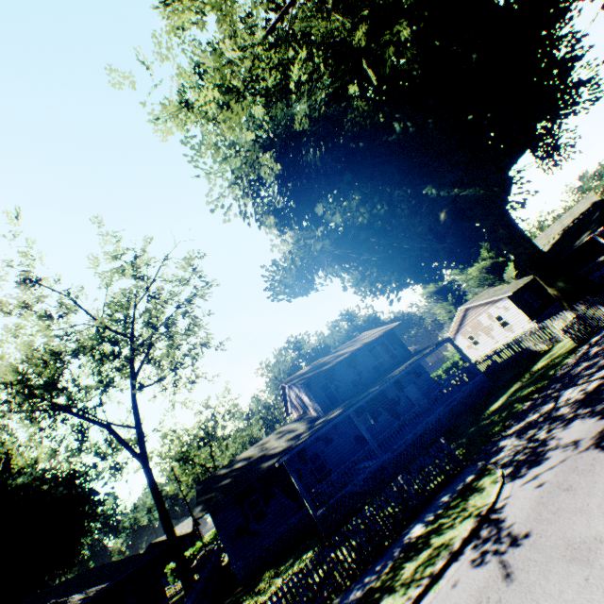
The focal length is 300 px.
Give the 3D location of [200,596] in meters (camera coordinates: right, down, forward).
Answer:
(-6.03, 17.52, 17.94)

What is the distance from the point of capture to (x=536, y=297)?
32.5m

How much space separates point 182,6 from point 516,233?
23416 mm

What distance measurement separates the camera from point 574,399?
432 inches

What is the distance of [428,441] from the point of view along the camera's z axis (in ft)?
62.5

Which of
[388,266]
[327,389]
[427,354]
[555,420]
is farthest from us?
[327,389]

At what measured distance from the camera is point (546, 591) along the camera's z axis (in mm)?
5117

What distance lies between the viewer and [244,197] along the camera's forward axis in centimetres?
2064

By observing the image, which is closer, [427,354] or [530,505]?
[530,505]

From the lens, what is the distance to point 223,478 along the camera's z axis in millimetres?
22562

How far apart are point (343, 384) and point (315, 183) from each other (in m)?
15.9

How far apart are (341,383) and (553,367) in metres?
14.1

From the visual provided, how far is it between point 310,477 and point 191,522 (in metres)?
54.6

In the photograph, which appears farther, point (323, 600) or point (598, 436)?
point (323, 600)

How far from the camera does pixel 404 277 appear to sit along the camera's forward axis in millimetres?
20375

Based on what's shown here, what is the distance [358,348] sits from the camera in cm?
2580

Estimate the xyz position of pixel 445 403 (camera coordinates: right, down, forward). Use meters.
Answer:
(9.77, 6.89, 20.50)

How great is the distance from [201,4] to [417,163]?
40.1 ft

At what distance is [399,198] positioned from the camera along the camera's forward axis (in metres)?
16.8

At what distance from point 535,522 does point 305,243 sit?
1863 cm

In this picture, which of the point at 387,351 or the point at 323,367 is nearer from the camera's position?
the point at 323,367

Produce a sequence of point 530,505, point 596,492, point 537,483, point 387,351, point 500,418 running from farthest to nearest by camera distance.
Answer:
point 387,351 > point 500,418 > point 537,483 > point 530,505 > point 596,492

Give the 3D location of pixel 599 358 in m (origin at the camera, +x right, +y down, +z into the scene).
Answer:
(12.74, 2.40, 12.92)
